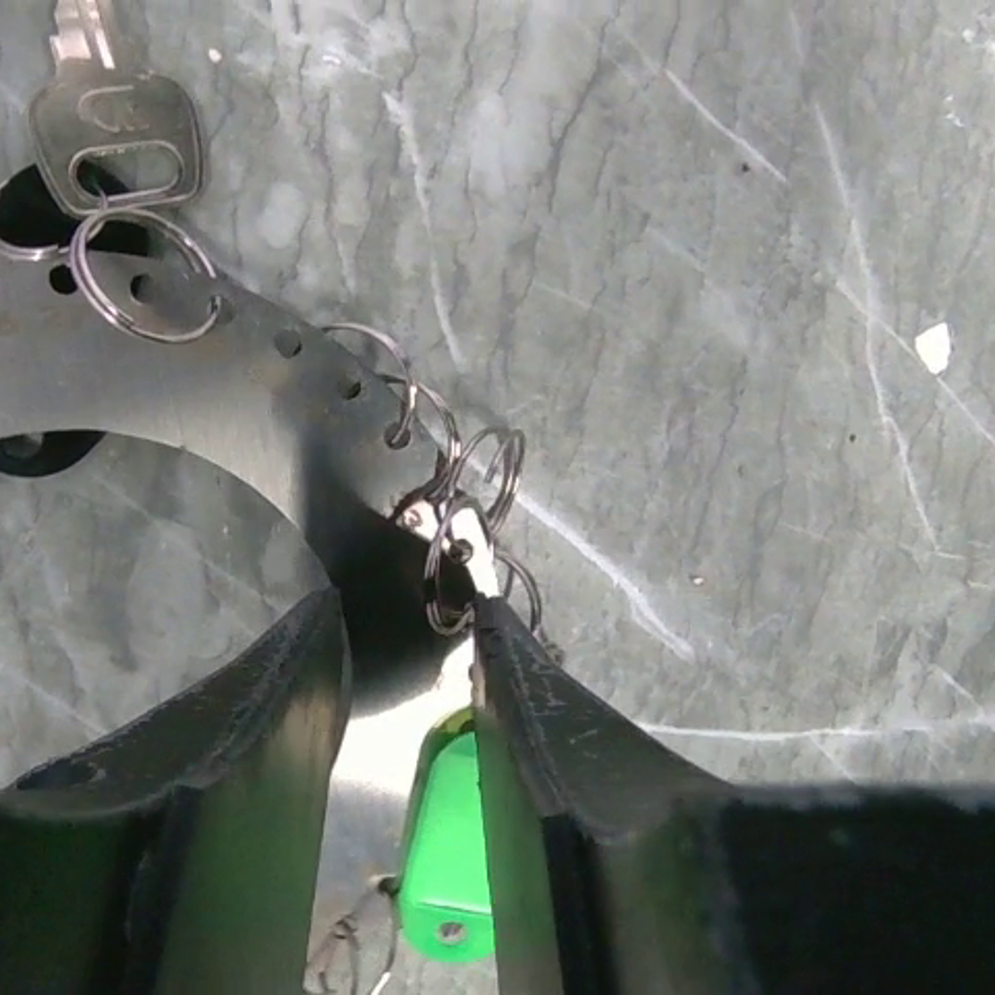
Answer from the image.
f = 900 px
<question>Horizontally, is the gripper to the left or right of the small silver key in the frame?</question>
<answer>Right</answer>
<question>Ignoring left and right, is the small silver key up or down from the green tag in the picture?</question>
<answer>Up</answer>
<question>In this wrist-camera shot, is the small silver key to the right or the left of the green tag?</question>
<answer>Left</answer>
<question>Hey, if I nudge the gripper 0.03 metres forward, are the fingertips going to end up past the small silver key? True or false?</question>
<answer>False</answer>
